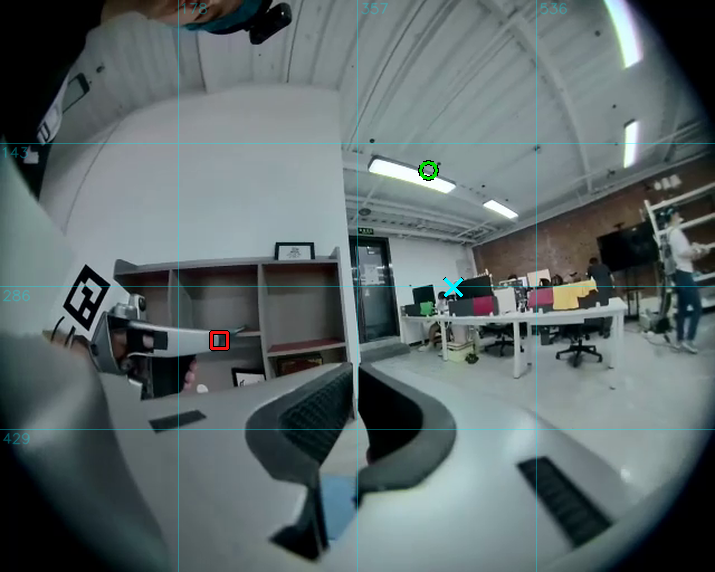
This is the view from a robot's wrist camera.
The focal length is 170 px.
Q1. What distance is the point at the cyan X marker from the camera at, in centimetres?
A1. approx. 418 cm

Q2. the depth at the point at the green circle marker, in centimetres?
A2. approx. 203 cm

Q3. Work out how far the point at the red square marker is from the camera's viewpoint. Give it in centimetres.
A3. approx. 16 cm

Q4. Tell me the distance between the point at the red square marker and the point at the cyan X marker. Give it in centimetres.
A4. approx. 483 cm

